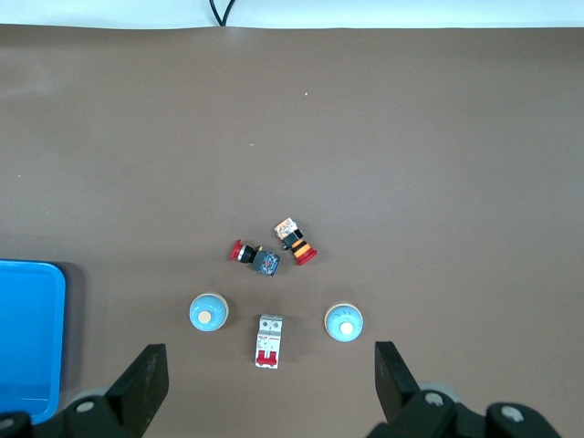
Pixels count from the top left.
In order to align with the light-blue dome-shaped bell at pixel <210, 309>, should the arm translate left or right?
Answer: left
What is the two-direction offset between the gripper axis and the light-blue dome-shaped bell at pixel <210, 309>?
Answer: left 12 centimetres, down 13 centimetres
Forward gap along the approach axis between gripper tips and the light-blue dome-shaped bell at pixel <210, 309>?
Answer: approximately 39 centimetres
